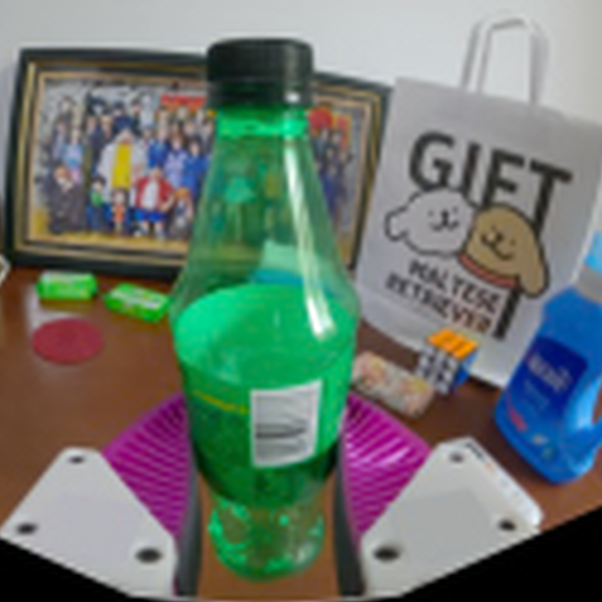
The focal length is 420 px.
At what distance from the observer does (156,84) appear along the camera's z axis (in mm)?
554

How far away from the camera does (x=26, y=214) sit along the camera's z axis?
1.817 feet

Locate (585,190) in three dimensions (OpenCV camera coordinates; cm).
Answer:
(32.1, -10.6, 37.8)

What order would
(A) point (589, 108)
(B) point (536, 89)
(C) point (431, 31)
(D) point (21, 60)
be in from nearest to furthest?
(B) point (536, 89) < (D) point (21, 60) < (C) point (431, 31) < (A) point (589, 108)

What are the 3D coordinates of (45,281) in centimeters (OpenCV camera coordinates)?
(-35.6, -1.5, 51.5)

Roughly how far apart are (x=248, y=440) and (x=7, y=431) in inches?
12.92

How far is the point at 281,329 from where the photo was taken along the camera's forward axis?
97 millimetres

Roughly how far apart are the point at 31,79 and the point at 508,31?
35.89 inches

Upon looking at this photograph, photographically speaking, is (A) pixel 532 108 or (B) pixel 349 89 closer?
(A) pixel 532 108

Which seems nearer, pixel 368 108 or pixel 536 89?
pixel 536 89

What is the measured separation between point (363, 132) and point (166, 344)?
454mm

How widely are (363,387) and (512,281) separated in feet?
0.714

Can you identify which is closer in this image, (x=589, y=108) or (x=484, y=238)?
(x=484, y=238)

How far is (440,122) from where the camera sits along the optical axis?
48.4cm

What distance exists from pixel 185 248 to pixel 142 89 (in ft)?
0.855

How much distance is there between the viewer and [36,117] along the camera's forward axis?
0.512 meters

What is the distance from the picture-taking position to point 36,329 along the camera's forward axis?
17.69 inches

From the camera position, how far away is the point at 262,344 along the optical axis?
0.096 metres

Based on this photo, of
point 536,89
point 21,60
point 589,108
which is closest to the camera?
point 536,89

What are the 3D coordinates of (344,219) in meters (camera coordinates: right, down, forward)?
(0.073, -0.134, 0.689)

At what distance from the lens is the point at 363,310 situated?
642mm

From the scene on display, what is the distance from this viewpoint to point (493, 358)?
499mm

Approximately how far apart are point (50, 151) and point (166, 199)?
0.677ft
